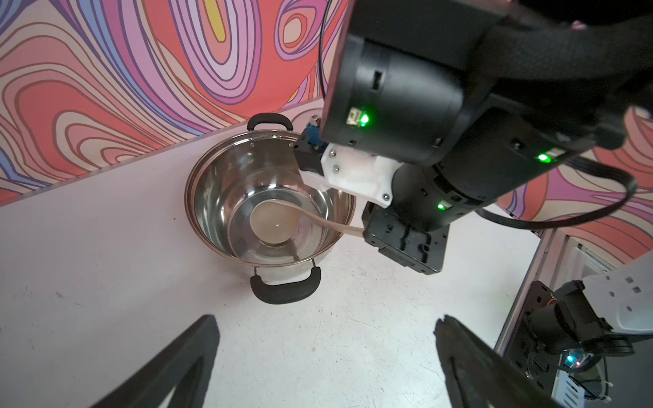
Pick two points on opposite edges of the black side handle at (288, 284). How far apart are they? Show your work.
Actual size ~ 8.0 cm
Opposite edges: (251, 287), (319, 283)
Apparent size = sqrt((319 - 251)**2 + (287 - 283)**2) = 68 px
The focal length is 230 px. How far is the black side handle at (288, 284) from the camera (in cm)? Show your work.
Distance = focal length * actual size / apparent size = 230 * 8.0 / 68 = 27.1 cm
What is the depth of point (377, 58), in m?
0.09
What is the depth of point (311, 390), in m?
0.31
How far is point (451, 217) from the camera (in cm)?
16.3
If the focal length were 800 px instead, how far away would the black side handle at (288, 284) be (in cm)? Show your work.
Distance = focal length * actual size / apparent size = 800 * 8.0 / 68 = 94.1 cm
